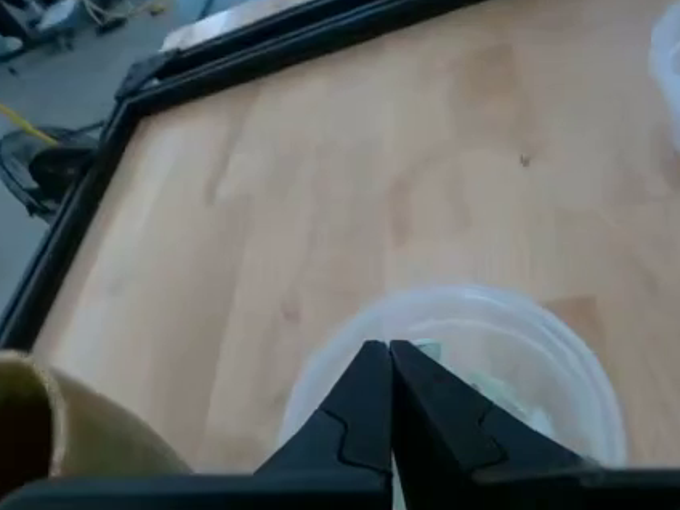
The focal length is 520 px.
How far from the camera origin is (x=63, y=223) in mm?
408

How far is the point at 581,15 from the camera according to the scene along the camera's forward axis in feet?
1.17

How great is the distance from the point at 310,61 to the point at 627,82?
0.858 feet

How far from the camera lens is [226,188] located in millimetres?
386

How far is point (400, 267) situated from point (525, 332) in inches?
4.16

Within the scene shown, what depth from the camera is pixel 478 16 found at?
0.41 metres

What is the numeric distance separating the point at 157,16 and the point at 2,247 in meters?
1.77

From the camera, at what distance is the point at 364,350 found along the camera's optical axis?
0.10 metres

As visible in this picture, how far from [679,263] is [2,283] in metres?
2.29

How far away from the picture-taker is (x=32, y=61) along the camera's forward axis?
3.58m

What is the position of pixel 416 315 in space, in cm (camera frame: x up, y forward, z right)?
(-2.3, 20.1, 2.9)

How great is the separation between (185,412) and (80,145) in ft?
0.98

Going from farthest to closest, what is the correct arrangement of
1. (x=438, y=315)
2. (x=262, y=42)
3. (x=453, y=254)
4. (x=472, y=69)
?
(x=262, y=42)
(x=472, y=69)
(x=453, y=254)
(x=438, y=315)

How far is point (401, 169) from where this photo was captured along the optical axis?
327mm

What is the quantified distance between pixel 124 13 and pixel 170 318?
375.4 cm

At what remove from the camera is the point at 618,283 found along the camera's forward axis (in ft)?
0.74

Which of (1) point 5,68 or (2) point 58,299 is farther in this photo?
(1) point 5,68

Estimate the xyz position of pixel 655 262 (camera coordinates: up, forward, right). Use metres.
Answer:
(-0.003, 0.226, 0.137)

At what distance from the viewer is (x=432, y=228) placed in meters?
0.29

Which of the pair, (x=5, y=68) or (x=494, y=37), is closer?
(x=494, y=37)

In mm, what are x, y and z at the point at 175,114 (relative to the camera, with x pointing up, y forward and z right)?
(132, 491, -155)

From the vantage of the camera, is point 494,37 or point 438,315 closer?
point 438,315

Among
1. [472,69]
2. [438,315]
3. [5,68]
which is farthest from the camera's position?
[5,68]
